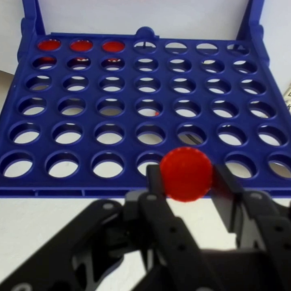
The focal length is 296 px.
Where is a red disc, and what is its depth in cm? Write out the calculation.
Pixel: (185, 174)
Edge pixels: (182, 146), (192, 201)
Span in the image = √((192 − 182)² + (201 − 146)²) = 56 px
True span ≈ 3.2 cm
Depth = focal length × true span ÷ span in the image = 296 × 3.2 ÷ 56 = 16.9 cm
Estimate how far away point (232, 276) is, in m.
0.085
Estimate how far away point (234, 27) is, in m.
0.380
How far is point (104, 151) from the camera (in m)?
0.235
